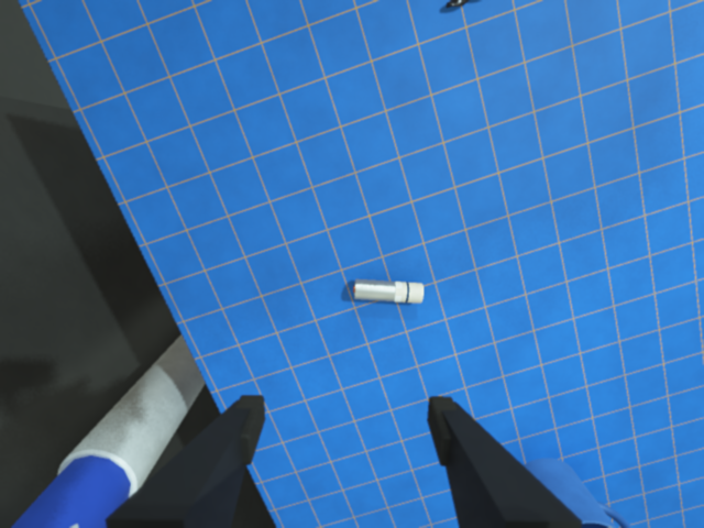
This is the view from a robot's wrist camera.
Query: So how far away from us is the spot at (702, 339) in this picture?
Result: Approximately 43.4 cm
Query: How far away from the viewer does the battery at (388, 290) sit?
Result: Approximately 38.9 cm
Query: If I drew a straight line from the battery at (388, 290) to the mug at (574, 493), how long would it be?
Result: Approximately 30.9 cm
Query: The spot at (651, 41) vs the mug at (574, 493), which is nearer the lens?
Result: The spot at (651, 41)
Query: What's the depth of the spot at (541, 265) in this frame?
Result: Approximately 40.7 cm
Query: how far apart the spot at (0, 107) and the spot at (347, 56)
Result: Approximately 64.2 cm
